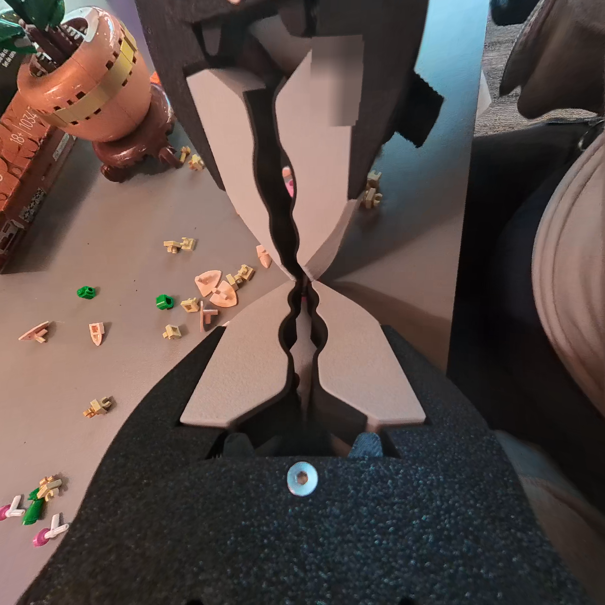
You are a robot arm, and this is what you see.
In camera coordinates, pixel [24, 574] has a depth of 148 millimetres.
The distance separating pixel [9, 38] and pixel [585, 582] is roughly 402 millimetres.
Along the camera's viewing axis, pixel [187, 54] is 85 millimetres out.
